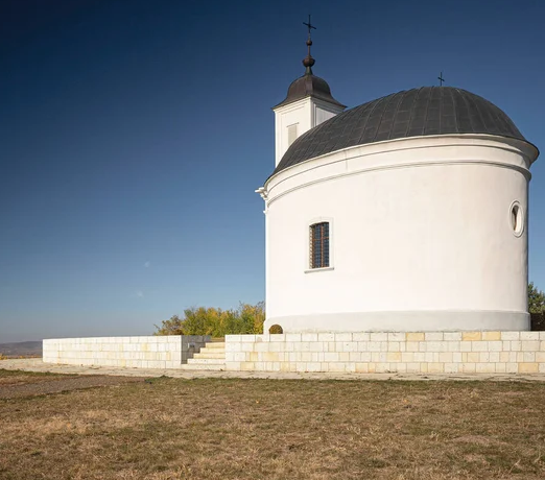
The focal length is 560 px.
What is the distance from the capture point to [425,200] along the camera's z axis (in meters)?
17.5

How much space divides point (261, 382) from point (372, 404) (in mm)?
4084

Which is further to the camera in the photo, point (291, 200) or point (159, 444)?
point (291, 200)

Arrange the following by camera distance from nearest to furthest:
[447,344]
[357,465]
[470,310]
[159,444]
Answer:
[357,465] → [159,444] → [447,344] → [470,310]

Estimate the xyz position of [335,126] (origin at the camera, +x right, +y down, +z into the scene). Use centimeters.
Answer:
(233, -417, 2080)

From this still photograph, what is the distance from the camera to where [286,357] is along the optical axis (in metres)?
15.4

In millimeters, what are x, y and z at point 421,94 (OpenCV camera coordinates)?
(5119, -5008, 19427)

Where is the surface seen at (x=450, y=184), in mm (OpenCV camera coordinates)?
(5502, -1725, 17411)

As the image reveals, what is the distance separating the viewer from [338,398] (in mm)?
10027

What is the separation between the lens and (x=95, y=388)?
41.4 feet

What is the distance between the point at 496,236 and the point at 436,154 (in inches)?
123

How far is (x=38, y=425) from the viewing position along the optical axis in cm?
830

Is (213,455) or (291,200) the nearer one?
(213,455)

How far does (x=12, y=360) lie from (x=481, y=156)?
22.2 meters

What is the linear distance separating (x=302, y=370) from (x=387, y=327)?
371 cm

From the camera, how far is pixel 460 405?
883 centimetres

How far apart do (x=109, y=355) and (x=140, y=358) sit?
1.94 metres

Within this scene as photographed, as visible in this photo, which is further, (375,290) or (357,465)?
(375,290)

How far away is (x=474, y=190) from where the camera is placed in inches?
685

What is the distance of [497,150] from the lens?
17.6 metres

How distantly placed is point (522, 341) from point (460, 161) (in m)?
6.42

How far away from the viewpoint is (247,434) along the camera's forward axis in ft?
24.2

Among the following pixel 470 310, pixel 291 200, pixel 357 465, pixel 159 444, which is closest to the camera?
pixel 357 465
